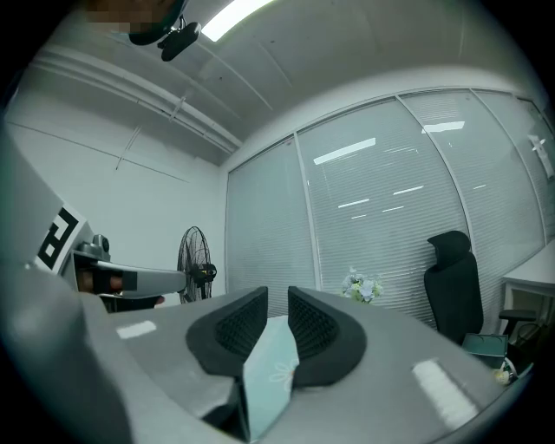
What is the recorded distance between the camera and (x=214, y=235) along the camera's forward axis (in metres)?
1.69

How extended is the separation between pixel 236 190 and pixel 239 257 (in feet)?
2.80

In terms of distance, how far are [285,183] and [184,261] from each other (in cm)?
129.1

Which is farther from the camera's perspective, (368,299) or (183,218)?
(183,218)

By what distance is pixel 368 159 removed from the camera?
0.81 m

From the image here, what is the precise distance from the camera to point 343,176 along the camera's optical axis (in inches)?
35.64

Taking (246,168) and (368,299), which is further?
(246,168)

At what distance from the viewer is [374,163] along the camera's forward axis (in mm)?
784

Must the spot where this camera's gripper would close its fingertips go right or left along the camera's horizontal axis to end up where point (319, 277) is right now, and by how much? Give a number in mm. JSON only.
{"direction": "right", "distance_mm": 314}

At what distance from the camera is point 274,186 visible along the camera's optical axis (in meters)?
1.27

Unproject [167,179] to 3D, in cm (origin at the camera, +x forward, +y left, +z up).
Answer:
(132.4, 136.7, 54.7)

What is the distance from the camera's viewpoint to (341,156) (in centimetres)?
93.7

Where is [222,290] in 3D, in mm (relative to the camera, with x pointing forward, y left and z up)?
(1411, 653, -826)

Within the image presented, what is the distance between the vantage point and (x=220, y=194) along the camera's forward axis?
5.928ft

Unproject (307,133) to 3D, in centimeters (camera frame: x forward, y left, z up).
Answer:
(116.4, -31.3, 91.1)

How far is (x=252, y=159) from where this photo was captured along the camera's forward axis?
1.56m

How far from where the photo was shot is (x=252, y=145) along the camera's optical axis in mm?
1625

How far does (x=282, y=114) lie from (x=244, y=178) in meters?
0.98

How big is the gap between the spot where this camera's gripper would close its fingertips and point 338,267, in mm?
868

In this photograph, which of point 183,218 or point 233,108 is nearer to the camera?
point 183,218

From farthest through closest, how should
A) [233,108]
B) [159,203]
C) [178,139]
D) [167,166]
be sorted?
1. [233,108]
2. [178,139]
3. [167,166]
4. [159,203]

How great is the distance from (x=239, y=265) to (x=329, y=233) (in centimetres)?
97.8

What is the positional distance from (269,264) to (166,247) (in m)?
1.14

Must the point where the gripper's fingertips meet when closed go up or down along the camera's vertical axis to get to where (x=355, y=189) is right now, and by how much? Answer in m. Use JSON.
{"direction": "up", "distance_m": 0.290}

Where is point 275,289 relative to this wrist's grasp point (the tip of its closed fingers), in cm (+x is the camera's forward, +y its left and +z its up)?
(95.1, 0.4, -52.3)

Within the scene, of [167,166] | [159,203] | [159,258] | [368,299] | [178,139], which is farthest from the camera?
[178,139]

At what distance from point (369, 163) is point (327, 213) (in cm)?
50.4
